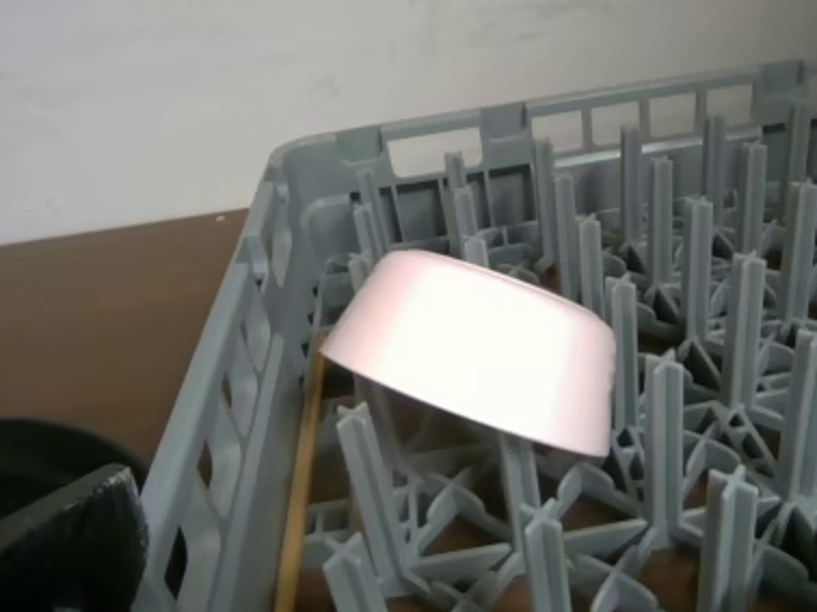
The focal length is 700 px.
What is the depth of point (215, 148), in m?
0.607
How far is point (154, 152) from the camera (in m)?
0.606
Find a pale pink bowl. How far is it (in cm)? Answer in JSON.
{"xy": [485, 347], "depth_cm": 23.5}
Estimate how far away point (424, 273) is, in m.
0.254
